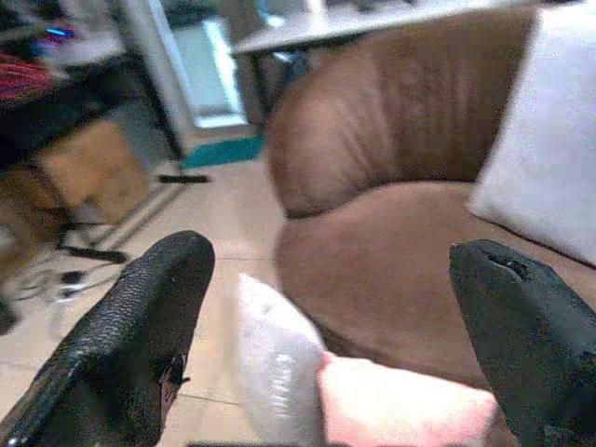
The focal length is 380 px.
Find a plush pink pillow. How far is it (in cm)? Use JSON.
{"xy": [375, 404], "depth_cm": 59.5}
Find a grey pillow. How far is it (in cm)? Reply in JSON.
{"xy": [280, 344], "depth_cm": 66.9}
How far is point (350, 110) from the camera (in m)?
0.92
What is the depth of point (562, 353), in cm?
6.1
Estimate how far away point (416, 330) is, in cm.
61.8
